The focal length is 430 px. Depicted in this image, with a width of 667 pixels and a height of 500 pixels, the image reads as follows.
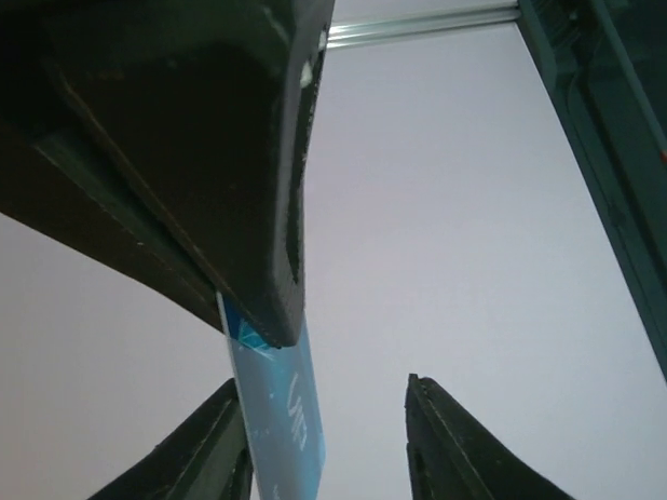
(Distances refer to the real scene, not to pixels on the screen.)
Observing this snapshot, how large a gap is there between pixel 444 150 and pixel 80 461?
0.653 meters

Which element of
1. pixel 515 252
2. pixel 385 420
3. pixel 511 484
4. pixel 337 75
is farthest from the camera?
pixel 337 75

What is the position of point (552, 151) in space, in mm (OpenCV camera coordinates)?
(340, -153, 660)

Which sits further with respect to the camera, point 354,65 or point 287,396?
point 354,65

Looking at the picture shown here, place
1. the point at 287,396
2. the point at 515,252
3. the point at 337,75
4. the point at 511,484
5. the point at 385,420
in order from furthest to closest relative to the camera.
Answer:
the point at 337,75 → the point at 515,252 → the point at 385,420 → the point at 287,396 → the point at 511,484

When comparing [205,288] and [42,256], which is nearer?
[205,288]

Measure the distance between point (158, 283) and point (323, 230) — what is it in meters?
0.531

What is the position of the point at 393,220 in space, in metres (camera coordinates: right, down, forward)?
(0.086, -0.042, 0.611)

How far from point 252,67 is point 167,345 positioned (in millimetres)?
595

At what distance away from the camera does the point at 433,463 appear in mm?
75

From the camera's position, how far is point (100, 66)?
38 millimetres

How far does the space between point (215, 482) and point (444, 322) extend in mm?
543

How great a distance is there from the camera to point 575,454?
550 mm

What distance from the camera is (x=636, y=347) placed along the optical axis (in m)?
0.592

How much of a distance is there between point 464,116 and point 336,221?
0.269m

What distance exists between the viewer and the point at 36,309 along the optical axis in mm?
565

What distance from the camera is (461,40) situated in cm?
69.9

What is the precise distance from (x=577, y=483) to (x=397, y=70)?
0.635m

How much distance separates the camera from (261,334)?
8.4 cm

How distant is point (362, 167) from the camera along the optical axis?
0.627 metres

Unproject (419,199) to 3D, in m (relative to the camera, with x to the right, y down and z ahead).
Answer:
(0.125, -0.074, 0.623)

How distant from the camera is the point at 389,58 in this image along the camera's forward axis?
67.9cm
